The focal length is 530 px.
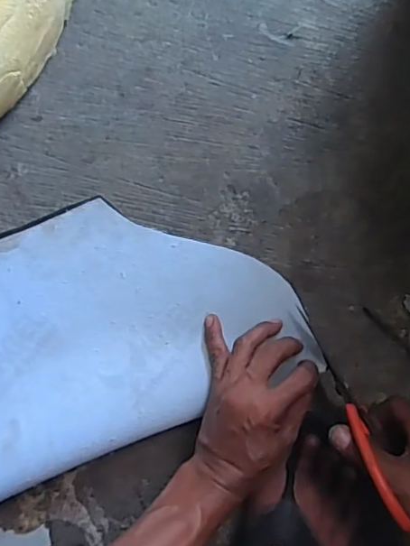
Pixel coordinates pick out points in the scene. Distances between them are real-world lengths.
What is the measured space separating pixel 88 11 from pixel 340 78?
0.256m

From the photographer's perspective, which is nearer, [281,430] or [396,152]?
[281,430]

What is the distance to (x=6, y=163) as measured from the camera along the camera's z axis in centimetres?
51.9

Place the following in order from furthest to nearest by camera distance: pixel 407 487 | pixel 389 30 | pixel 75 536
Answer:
pixel 75 536 → pixel 389 30 → pixel 407 487

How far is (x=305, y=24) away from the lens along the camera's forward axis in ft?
1.640

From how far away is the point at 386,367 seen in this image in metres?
0.529

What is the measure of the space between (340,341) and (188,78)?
0.301m

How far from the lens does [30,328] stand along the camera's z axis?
0.529 m

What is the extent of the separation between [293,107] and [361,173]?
9.6 cm

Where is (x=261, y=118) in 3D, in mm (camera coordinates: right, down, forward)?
(58, -156, 510)

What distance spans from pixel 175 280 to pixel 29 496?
0.250 metres

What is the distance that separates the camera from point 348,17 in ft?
1.635

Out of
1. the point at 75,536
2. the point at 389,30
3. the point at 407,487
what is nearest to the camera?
the point at 407,487

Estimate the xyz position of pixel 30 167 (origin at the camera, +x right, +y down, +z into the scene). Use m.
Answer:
(-0.166, -0.105, 0.519)

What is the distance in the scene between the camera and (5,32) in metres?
0.435

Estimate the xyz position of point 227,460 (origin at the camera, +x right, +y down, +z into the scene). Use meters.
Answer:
(0.021, 0.151, 0.451)

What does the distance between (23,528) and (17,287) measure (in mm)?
229

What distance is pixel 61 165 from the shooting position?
1.697 ft

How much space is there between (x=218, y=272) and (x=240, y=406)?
14.0cm

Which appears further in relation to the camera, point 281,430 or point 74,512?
point 74,512

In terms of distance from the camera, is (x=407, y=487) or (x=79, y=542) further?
(x=79, y=542)

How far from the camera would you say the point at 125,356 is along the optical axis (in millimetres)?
527

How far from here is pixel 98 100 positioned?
510 mm
